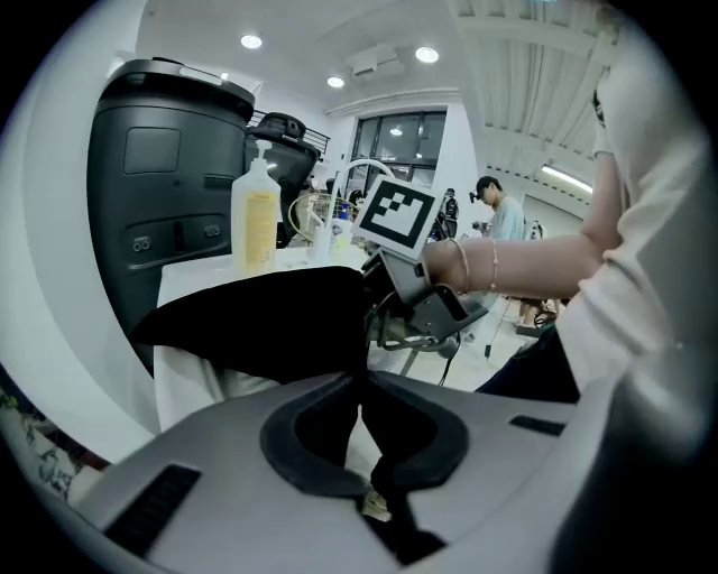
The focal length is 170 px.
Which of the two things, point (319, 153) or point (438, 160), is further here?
point (438, 160)

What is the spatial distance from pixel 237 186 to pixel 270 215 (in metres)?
0.097

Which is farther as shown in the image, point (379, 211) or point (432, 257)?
point (432, 257)

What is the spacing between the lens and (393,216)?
0.449 ft

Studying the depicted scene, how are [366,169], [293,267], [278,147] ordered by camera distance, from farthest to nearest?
[366,169], [278,147], [293,267]

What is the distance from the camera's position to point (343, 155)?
5.407m

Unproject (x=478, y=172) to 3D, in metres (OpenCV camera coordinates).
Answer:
(2.904, -2.790, 3.158)

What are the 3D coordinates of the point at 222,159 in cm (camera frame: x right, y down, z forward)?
(-44.5, -41.5, 38.5)

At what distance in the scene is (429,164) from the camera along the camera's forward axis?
412.9 cm

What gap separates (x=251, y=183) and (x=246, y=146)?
2.390ft

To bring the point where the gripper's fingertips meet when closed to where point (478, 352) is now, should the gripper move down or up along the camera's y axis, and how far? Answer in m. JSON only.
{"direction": "down", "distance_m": 0.772}

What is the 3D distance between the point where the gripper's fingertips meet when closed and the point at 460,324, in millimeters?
98

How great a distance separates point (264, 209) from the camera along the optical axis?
32.4cm

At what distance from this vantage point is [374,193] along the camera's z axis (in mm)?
143

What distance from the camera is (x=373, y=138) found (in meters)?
4.859

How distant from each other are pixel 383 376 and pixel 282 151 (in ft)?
3.855

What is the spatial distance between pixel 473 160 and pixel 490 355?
14.339ft

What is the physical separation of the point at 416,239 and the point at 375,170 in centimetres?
641.1

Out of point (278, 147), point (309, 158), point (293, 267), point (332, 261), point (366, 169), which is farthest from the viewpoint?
point (366, 169)

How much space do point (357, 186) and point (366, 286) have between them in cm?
660.9

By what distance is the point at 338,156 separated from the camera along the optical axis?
5497mm

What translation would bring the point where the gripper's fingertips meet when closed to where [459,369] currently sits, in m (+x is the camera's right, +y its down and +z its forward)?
(1.039, 0.817, 1.409)

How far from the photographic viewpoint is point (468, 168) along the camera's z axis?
10.729ft

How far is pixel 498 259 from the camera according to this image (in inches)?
5.97

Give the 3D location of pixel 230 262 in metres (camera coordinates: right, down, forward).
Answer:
(-0.338, -0.062, 0.382)

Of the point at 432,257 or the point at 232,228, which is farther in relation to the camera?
the point at 232,228

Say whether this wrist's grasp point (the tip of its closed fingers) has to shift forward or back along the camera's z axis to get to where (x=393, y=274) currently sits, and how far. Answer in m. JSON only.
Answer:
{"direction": "forward", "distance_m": 0.030}
